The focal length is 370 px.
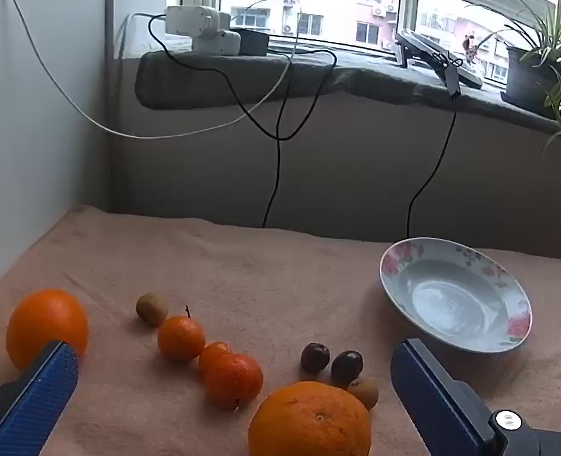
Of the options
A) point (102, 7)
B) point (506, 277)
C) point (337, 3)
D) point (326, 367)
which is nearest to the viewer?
point (326, 367)

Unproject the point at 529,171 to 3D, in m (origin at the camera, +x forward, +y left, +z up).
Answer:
(0.572, -0.464, 0.103)

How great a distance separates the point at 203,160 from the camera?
0.561 metres

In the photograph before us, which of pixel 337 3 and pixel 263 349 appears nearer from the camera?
pixel 263 349

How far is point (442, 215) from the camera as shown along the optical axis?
605 millimetres

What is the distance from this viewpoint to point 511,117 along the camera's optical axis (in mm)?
528

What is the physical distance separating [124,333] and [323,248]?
0.245m

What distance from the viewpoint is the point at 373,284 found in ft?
1.274

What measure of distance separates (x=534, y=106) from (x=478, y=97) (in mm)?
154

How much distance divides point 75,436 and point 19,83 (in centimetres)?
33.1

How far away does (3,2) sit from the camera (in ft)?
0.743

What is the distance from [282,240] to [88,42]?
379mm

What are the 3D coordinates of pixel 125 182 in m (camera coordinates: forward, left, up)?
(0.587, 0.261, 0.078)

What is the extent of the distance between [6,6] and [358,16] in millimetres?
1197

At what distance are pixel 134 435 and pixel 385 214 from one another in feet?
1.644

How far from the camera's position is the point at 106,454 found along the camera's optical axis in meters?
0.190

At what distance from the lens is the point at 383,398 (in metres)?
0.264

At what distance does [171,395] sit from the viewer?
24.3 centimetres

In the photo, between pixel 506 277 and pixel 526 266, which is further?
pixel 526 266

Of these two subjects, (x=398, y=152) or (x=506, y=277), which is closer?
(x=506, y=277)

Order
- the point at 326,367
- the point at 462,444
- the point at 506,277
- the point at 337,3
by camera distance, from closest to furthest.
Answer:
the point at 462,444
the point at 326,367
the point at 506,277
the point at 337,3

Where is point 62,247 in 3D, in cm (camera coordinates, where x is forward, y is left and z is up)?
(37.0, 24.6, -2.2)

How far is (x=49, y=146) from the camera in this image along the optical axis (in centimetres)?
37.1
